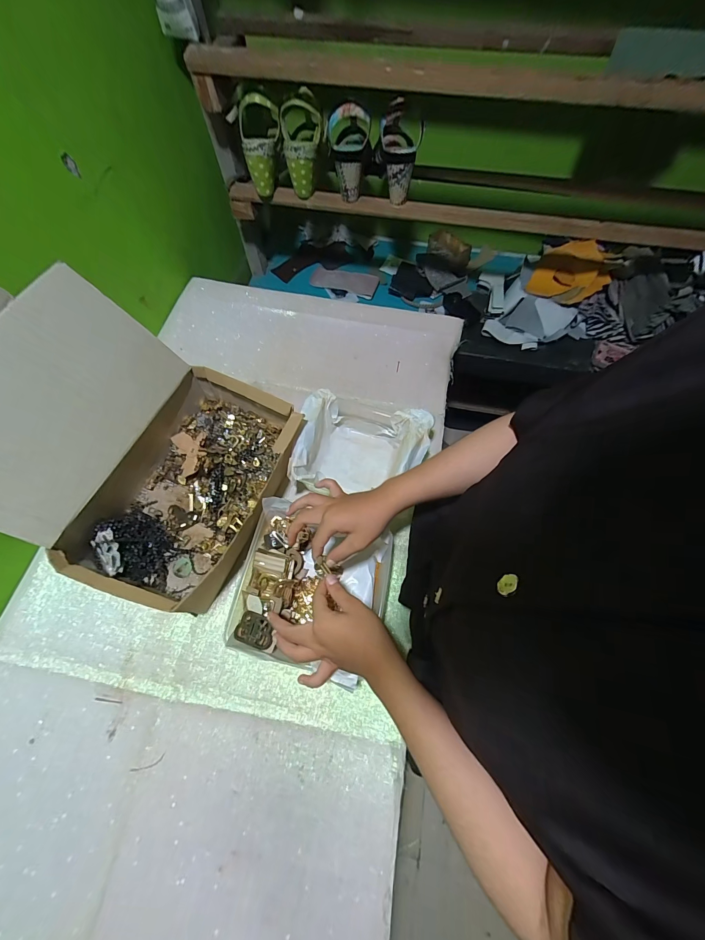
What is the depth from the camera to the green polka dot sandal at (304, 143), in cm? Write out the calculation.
Edge pixels: (298, 89), (310, 196)
True span across the line of sight ~ 20.8 cm
Span in pixels = sqrt((310 - 298)**2 + (196 - 89)**2) = 108 px
Focal length ~ 340 px
Distance from the camera = focal length * true span / span in pixels = 340 * 20.8 / 108 = 65.5 cm
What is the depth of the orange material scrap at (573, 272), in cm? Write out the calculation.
Edge pixels: (528, 281), (610, 281)
True span across the line of sight ~ 20.8 cm
Span in pixels = 610 - 528 = 82 px
Distance from the camera = focal length * true span / span in pixels = 340 * 20.8 / 82 = 86.2 cm
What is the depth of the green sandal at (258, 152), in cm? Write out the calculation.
Edge pixels: (254, 90), (266, 201)
True span across the line of sight ~ 21.4 cm
Span in pixels = sqrt((266 - 254)**2 + (201 - 90)**2) = 112 px
Distance from the camera = focal length * true span / span in pixels = 340 * 21.4 / 112 = 65.0 cm
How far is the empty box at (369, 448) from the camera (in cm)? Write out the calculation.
Edge pixels: (295, 443), (431, 442)
True span across the line of sight ~ 22.8 cm
Span in pixels = sqrt((431 - 295)**2 + (443 - 442)**2) = 136 px
Distance from the camera = focal length * true span / span in pixels = 340 * 22.8 / 136 = 57.0 cm
